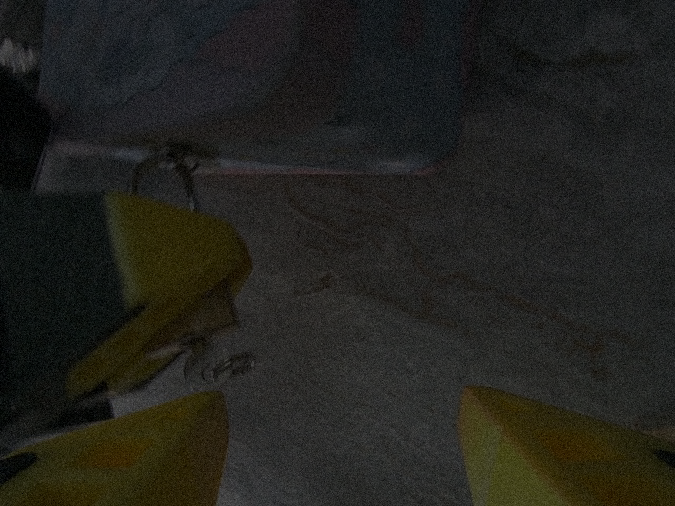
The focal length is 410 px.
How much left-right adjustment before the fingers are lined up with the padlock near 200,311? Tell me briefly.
4.5 cm left, approximately.

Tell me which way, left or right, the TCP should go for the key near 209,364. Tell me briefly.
left

